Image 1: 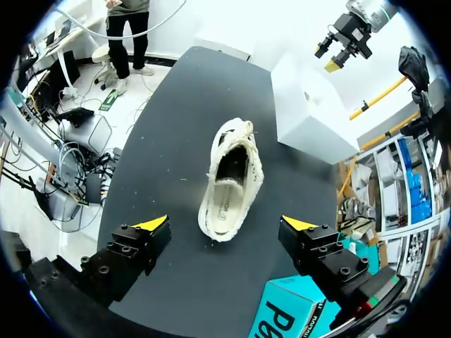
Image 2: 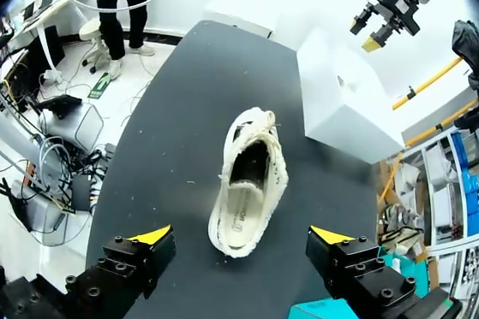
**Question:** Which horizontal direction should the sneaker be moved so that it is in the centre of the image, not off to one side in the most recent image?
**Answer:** right

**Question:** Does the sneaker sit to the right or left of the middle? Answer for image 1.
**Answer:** left

